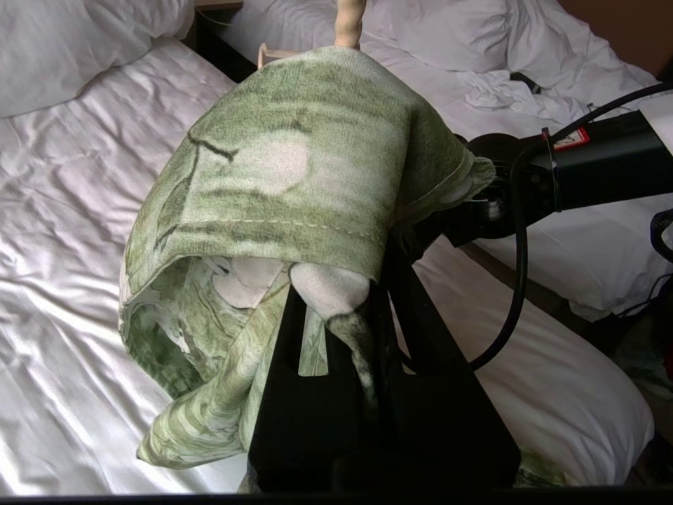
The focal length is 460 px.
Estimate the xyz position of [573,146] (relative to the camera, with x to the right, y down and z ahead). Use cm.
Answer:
(14.7, -6.6, 29.5)

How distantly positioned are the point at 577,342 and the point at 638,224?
535mm

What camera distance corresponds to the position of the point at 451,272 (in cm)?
71.3

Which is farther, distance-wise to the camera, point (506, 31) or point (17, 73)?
point (506, 31)

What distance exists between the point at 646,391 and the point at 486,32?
3.801ft

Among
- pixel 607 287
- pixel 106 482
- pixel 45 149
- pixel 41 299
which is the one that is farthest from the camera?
pixel 607 287

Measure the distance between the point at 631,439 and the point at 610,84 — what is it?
1.020 meters

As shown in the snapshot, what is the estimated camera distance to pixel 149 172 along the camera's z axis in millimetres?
719

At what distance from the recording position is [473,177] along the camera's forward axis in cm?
12.0

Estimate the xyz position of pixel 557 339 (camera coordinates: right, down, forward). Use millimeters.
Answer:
(314, 125, 671)

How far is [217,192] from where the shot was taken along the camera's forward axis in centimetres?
9.5

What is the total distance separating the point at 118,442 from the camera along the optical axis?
0.435 metres

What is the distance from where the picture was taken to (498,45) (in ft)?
4.092

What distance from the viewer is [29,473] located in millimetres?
396

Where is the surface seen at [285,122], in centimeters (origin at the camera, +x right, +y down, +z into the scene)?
(-1.0, -2.5, 8.9)

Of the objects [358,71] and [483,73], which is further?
[483,73]

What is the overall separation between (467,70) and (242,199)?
1.340 m

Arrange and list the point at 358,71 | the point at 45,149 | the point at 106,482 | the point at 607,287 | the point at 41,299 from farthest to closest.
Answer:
the point at 607,287, the point at 45,149, the point at 41,299, the point at 106,482, the point at 358,71

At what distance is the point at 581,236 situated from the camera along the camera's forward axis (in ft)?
3.699

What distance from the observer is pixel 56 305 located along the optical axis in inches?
20.33

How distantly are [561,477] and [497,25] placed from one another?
110.5cm

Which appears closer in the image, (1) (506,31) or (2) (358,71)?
(2) (358,71)

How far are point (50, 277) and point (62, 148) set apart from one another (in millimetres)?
271
